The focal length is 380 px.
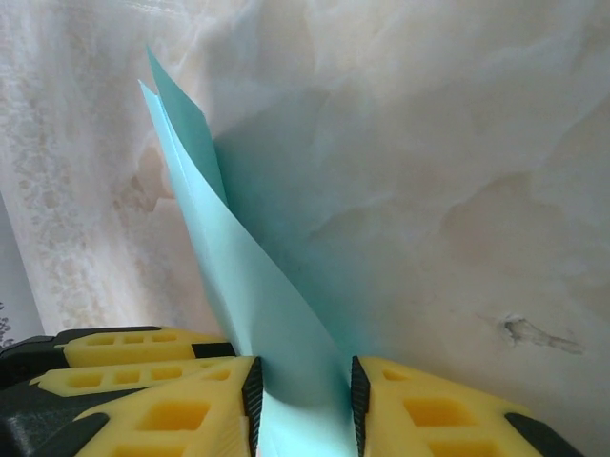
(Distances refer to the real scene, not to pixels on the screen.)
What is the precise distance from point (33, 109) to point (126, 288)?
0.181 m

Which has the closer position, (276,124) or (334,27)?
(334,27)

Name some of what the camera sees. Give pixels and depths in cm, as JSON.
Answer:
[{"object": "paper plane", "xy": [247, 276], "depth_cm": 10.3}, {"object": "desk", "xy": [458, 170], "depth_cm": 7.5}]

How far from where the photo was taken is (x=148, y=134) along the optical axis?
16.6 centimetres

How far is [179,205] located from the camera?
158mm

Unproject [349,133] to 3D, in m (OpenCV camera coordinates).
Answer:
(0.011, -0.024, 0.091)

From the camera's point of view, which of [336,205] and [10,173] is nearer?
[336,205]

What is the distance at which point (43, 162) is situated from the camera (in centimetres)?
31.7

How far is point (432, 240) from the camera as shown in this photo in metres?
0.082

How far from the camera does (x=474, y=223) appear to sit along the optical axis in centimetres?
7.5

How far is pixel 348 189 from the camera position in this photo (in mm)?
95

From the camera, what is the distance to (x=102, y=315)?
29.7cm

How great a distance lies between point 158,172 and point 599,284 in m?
0.160

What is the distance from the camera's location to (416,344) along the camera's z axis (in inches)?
3.61

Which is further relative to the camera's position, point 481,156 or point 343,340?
point 343,340

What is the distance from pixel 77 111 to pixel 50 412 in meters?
0.191

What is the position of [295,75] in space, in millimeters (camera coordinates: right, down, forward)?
(-2, -41, 98)
